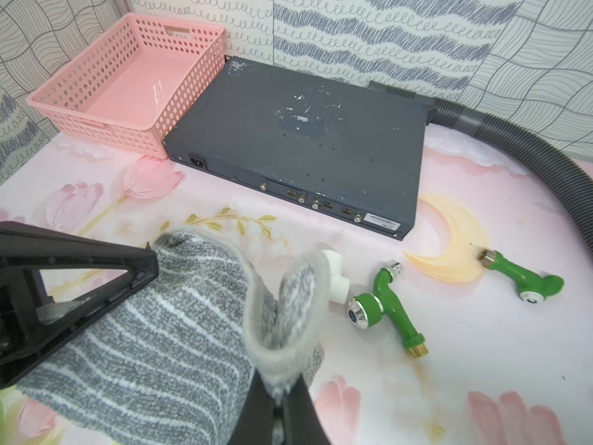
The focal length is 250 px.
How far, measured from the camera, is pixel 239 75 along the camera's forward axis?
0.535 meters

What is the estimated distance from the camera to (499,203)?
1.561 ft

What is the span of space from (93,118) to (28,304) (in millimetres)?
407

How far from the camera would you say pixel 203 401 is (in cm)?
13.5

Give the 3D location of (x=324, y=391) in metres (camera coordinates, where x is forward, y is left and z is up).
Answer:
(0.311, -0.033, -0.192)

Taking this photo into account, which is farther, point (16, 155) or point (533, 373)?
point (16, 155)

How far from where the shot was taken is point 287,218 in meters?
0.423

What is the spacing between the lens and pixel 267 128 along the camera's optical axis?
1.511 feet

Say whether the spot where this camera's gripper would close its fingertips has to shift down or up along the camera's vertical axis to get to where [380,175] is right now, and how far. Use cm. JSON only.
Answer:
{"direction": "up", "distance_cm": 12.3}

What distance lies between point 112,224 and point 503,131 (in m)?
0.728

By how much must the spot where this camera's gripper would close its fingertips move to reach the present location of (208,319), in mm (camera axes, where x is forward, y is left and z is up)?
(43, 42, -2)

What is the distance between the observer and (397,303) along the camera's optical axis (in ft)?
1.143

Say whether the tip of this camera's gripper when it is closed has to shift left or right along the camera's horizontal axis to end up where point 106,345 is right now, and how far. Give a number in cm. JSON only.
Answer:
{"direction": "left", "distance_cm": 9.8}

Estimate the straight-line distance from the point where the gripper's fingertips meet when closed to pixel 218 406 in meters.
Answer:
0.067

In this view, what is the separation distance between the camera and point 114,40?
0.539m

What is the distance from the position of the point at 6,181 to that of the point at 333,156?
0.602 metres

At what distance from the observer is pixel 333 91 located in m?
0.528

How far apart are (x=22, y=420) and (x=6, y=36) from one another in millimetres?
581

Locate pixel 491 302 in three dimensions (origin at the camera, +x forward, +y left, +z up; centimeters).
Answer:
(38.6, -27.8, -10.7)

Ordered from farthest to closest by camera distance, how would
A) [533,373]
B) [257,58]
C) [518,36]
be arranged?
[257,58] > [518,36] > [533,373]

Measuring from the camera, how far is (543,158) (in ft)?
1.569

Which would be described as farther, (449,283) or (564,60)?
(564,60)

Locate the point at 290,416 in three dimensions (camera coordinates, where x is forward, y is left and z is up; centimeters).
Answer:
(6.3, 0.2, -4.5)

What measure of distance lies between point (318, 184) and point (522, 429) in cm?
37.0

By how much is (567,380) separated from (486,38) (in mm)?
497

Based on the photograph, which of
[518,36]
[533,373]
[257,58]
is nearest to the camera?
[533,373]

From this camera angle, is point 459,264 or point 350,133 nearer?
point 459,264
